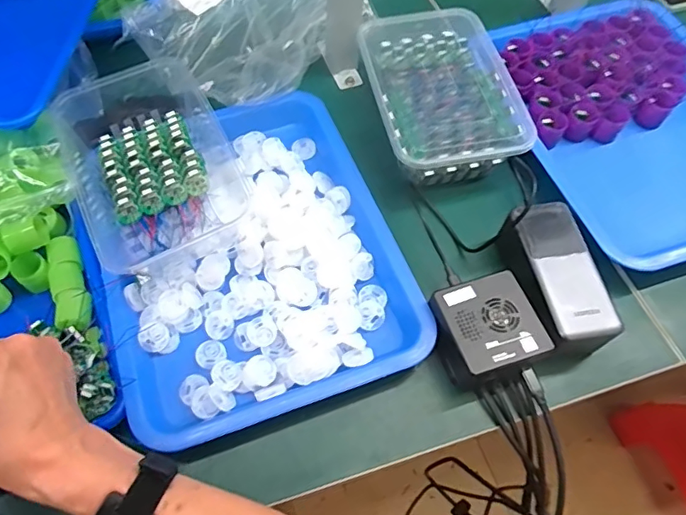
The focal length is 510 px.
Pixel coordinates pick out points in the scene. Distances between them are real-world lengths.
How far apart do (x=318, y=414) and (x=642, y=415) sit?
37.39 inches

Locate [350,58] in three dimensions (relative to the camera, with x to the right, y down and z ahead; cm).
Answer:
(0.8, -24.1, 62.6)

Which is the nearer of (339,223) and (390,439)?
(390,439)

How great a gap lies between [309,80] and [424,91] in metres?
0.156

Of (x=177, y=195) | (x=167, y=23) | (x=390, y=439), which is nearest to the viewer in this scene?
(x=390, y=439)

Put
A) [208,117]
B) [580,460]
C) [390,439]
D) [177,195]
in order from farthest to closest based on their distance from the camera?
[580,460] > [208,117] > [177,195] > [390,439]

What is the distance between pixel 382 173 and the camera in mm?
568

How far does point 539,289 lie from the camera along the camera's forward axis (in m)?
0.457

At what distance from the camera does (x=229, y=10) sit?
67.7cm

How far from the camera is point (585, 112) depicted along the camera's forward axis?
0.575 metres

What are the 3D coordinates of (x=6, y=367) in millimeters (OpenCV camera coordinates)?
(-200, 66, 291)

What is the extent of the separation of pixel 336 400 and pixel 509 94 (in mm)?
354

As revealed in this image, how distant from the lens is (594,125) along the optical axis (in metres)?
0.569

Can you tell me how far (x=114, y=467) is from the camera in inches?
11.92

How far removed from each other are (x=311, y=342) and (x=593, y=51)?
472 mm

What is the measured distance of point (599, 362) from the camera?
0.473 metres

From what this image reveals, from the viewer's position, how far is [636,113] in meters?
0.600

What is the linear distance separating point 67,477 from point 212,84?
45.6 cm

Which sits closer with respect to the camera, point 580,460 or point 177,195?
point 177,195

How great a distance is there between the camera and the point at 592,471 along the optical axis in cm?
114.9

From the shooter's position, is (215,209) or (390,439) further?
(215,209)

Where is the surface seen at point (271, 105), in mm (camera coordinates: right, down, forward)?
(-80, -169, 567)

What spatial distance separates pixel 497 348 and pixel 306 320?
6.26 inches
